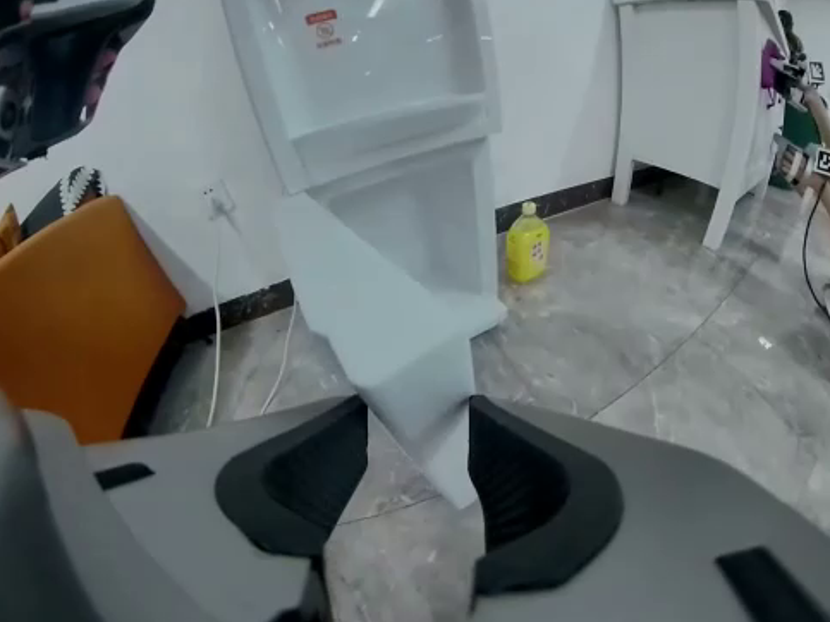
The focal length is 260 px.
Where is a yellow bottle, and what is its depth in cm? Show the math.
Pixel: (526, 246)
Edges: (527, 201), (527, 282)
Apparent span = 282 - 201 = 81 px
Physical span: about 20.3 cm
Depth = focal length * physical span / apparent span = 260 * 20.3 / 81 = 65.2 cm
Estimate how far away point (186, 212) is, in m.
0.518
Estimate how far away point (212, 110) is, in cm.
43.3
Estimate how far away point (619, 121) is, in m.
0.761
